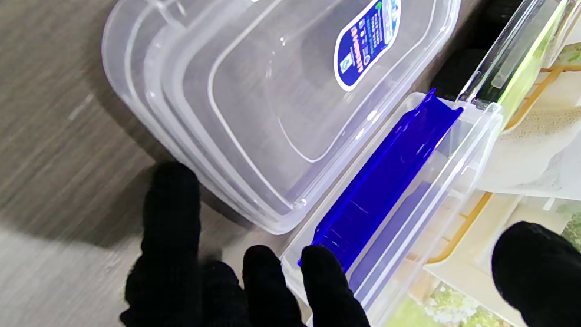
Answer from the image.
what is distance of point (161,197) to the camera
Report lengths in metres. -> 0.089 m
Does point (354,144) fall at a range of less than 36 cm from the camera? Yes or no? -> Yes
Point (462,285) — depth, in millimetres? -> 482 mm
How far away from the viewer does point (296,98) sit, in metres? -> 0.161 m
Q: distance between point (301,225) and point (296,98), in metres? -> 0.104 m
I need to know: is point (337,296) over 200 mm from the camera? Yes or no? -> No
